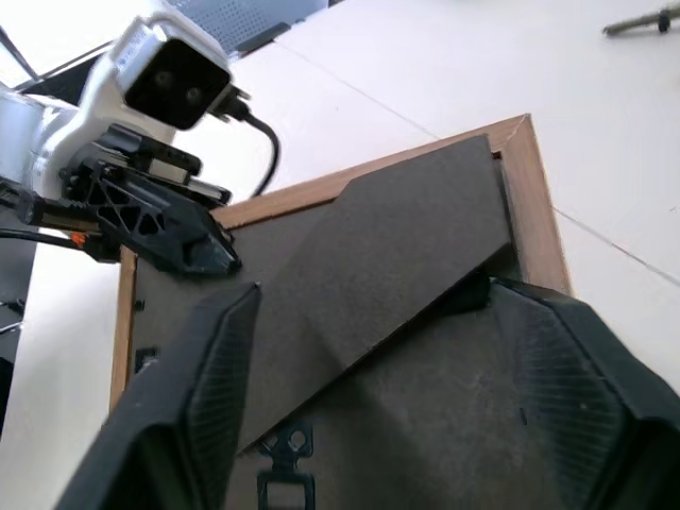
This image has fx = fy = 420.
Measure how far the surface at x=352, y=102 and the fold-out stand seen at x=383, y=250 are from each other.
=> The vector from the surface at x=352, y=102 to the fold-out stand seen at x=383, y=250 has a length of 38.3 cm.
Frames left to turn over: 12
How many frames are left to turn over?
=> 12 frames
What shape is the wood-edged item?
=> It is rectangular, with straight sides and square corners.
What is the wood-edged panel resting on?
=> It is lying on a white tabletop.
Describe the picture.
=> A wood-edged frame with a dark backing and an angled flap lies on a white table, with a white and black robot arm at the upper left and dark gripper fingers in the foreground.
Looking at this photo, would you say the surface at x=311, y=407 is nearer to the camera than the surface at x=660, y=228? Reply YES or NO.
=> YES
